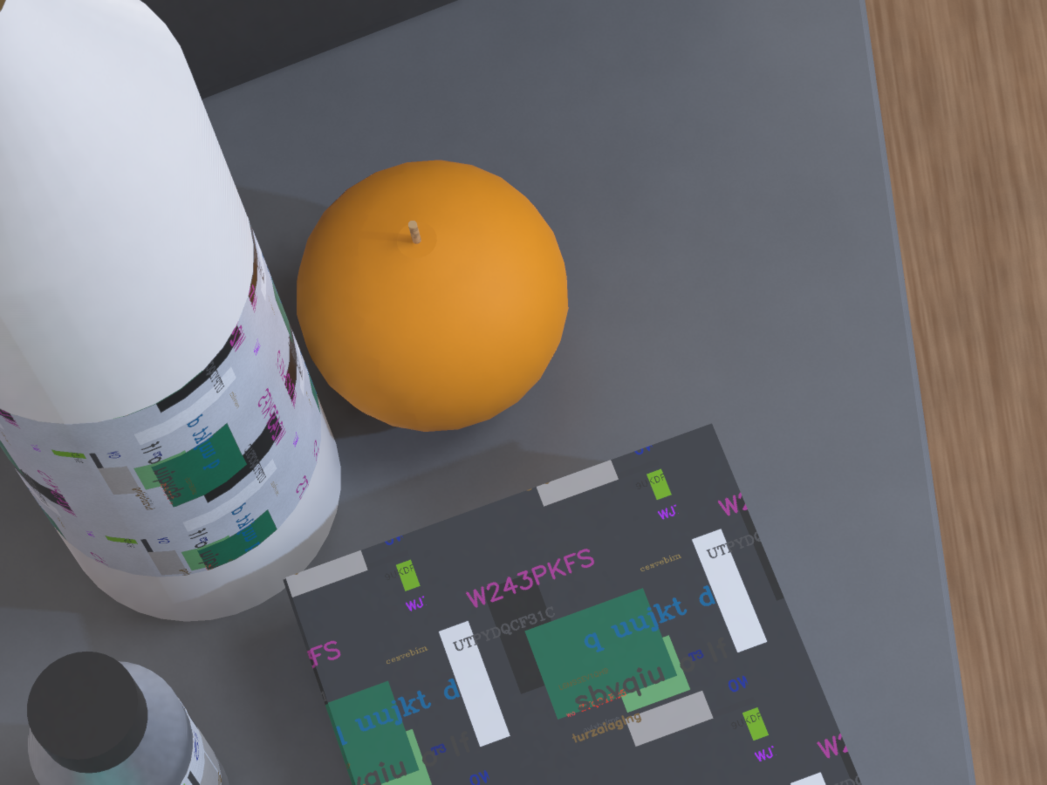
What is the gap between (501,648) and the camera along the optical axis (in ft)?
2.77

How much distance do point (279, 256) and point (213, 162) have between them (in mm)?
225

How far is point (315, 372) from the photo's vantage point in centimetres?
92.4

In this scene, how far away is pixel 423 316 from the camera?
0.85 meters

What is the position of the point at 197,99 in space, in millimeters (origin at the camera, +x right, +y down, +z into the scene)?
(-78, -70, 703)

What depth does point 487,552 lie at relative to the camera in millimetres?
857

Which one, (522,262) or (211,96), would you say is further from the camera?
(211,96)

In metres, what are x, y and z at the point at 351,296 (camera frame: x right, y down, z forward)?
(-0.050, -0.028, 0.856)

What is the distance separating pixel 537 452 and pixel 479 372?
0.06 meters

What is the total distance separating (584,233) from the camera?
0.94 metres

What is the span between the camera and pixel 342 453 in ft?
2.99

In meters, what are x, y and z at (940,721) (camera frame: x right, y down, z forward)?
(0.122, 0.096, 0.861)

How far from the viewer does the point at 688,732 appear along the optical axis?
0.83 meters

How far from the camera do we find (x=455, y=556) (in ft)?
2.81

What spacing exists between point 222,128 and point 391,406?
0.14 meters

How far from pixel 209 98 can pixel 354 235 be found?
0.13 metres

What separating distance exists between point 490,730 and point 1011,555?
3.404ft

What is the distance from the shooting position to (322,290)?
2.834 feet

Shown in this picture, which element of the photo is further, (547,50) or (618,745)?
(547,50)

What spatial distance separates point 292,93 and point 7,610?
194mm
